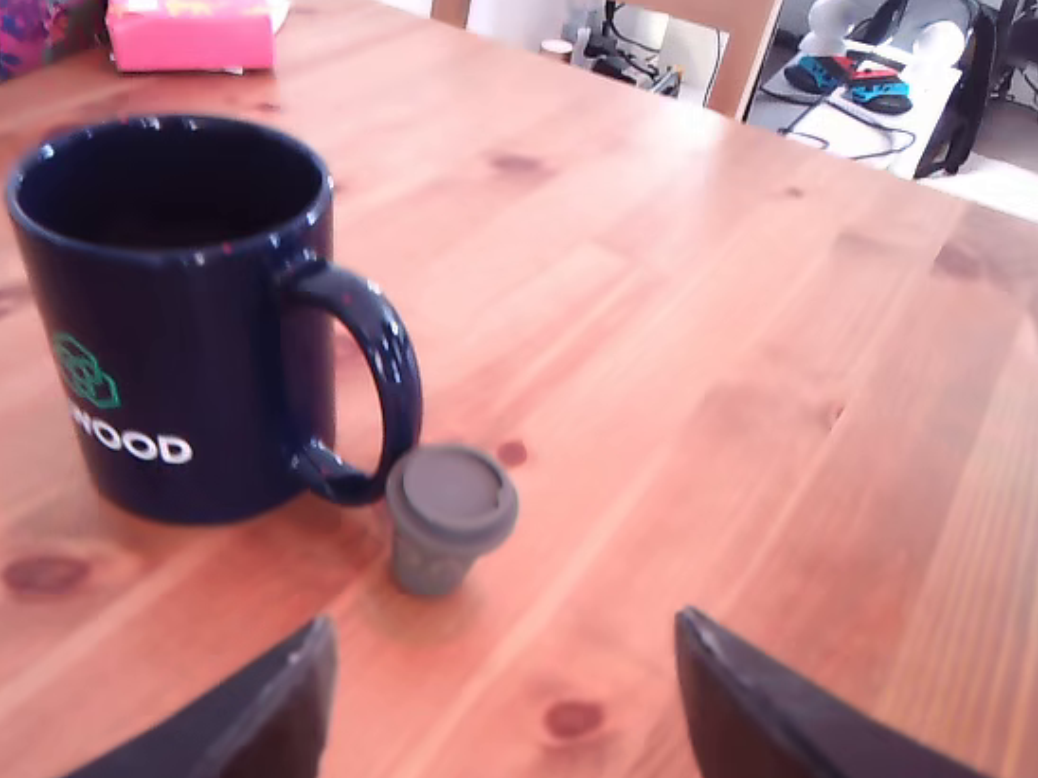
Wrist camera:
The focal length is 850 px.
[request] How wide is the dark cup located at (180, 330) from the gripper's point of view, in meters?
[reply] roughly 0.087 m
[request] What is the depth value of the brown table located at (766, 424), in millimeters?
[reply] roughly 324 mm
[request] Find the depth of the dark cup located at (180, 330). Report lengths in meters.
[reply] roughly 0.212 m
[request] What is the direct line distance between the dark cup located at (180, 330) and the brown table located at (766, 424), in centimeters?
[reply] roughly 21.6 cm
